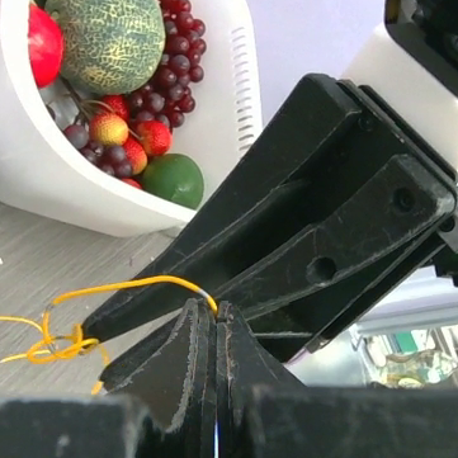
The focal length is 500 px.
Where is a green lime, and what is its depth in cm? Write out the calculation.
Location: (170, 178)
Endpoints: (148, 168), (203, 187)
Span in pixels = √((203 − 148)² + (187 − 168)²) = 58 px
Real span ≈ 5.9 cm
Depth = focal length × real span / span in pixels = 500 × 5.9 / 58 = 50.9 cm
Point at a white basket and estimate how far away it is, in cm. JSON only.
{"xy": [15, 154], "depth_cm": 35.7}
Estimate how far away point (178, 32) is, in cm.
54.9
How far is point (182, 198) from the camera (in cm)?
49.3
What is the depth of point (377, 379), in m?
0.988
